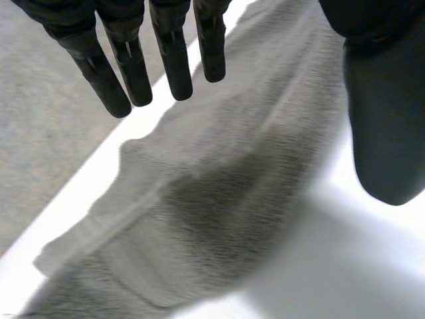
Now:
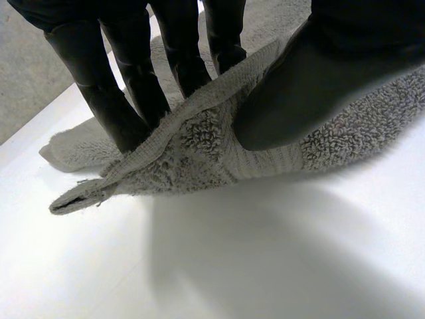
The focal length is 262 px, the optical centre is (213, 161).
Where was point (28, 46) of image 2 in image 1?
[32, 152]
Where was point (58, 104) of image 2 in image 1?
[60, 199]
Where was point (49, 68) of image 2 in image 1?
[51, 166]
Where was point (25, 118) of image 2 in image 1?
[34, 214]
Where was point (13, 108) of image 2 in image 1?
[23, 207]
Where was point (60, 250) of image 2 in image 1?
out of view
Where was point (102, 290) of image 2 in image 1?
out of view
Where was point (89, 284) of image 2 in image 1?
out of view
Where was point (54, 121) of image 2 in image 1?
[54, 219]
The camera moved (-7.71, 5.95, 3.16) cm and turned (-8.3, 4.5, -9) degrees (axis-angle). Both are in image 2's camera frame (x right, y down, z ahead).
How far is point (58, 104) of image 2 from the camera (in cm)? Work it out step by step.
In image 1: (60, 199)
Lens distortion: small
Corrected for the turn = (60, 199) rotated by (8.3, -4.5, 9) degrees = (30, 135)
Parallax in y = 135 - 104 = 31 px
Pixels from centre = 135 - 161 = -26 px
Depth = (focal length * move down - pixels from centre * move ahead) / parallax = (262 * 5.95 - (-26) * 3.16) / 31 = (1558.9 - (-82.16)) / 31 = 1641.06 / 31 = 52.9 cm
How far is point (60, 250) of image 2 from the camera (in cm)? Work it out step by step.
In image 1: out of view, so can't triangulate
Depth by eye ≈ 21.3 cm
